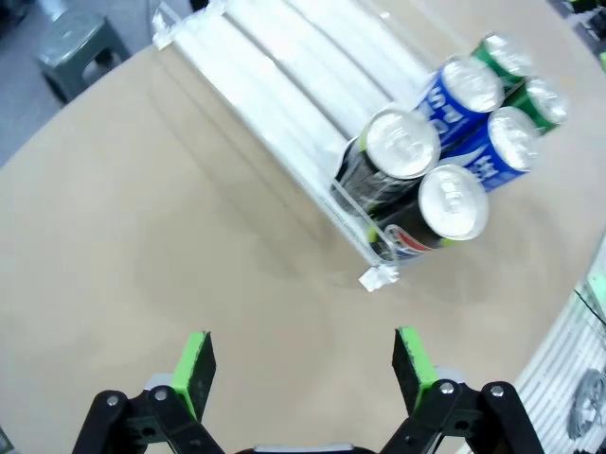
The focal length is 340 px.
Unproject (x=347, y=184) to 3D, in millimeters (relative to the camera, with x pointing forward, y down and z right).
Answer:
(268, -36, 34)

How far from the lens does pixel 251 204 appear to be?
0.321 m

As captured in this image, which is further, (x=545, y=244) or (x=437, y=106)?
(x=545, y=244)

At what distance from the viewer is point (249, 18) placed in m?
0.355

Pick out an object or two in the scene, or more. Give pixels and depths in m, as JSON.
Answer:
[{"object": "black cans", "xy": [398, 156], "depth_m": 0.212}]

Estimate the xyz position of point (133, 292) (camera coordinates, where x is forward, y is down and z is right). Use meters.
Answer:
(0.291, 0.060, -0.162)

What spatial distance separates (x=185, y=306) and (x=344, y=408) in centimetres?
18.0

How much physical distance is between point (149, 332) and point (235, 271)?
0.335ft

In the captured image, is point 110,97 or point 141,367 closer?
point 141,367

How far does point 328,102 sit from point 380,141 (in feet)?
0.512

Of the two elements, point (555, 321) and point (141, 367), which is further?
point (555, 321)

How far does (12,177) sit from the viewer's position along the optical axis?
0.287 meters

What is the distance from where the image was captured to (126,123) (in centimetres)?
31.8

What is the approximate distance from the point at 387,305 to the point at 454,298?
0.255 ft

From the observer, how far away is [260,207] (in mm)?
322

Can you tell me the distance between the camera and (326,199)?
0.320m

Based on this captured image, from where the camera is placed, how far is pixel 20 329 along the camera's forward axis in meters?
0.261

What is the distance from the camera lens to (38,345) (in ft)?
0.860
